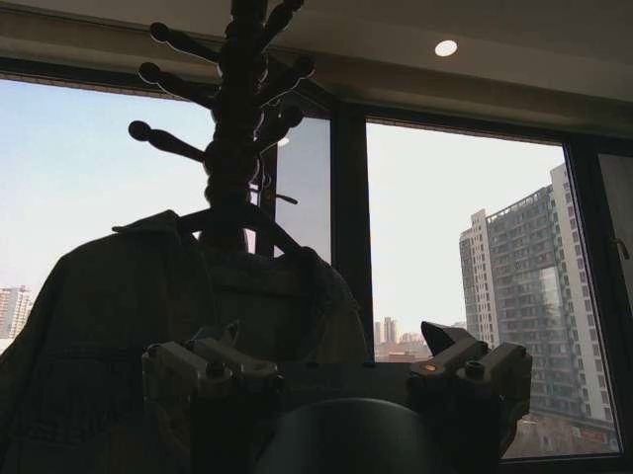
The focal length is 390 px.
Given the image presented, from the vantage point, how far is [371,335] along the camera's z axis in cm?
143.9

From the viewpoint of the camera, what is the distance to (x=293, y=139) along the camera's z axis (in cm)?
158.6
